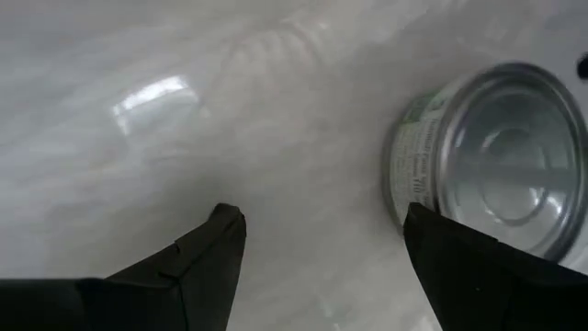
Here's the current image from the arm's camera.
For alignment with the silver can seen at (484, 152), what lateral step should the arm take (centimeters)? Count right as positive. +6.3
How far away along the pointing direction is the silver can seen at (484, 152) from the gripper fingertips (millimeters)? 13
